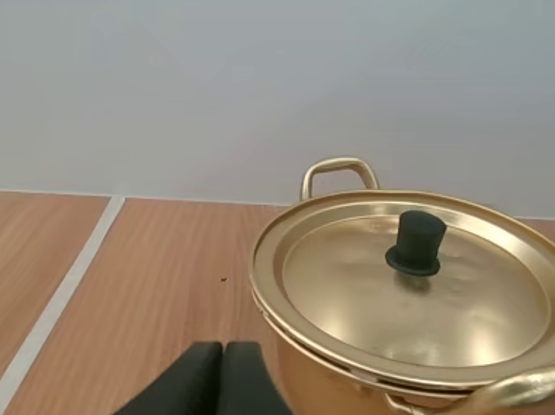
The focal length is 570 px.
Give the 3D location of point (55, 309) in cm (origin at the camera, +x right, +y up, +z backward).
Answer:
(-14.2, -6.6, -36.1)

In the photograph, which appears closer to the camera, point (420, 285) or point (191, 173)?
point (420, 285)

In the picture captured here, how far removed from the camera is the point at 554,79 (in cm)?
43.9

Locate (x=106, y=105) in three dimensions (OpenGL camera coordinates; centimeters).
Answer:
(-13.8, 8.3, -46.3)

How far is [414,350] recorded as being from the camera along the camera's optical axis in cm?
23.6

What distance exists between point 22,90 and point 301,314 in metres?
0.33

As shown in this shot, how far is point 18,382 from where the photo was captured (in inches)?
12.03

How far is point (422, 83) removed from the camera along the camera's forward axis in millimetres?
445

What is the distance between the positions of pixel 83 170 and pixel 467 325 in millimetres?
362

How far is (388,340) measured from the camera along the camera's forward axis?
0.791 ft

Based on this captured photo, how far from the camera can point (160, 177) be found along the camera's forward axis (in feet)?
1.62

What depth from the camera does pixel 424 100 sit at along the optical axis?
452mm

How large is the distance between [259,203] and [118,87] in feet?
0.50

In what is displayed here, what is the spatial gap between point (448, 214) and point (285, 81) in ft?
0.58

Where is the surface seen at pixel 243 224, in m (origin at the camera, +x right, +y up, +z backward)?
(-0.028, -0.014, -0.470)

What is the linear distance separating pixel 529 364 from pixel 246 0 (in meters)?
0.32

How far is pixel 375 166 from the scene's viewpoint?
1.576ft

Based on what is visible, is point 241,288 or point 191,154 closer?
point 241,288

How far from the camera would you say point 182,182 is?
49.5cm

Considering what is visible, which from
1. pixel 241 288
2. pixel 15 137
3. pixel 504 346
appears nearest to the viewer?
pixel 504 346

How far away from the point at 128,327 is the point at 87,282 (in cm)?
6.1

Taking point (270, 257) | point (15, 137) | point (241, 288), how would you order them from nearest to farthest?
point (270, 257)
point (241, 288)
point (15, 137)

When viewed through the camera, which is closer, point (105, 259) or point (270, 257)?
point (270, 257)
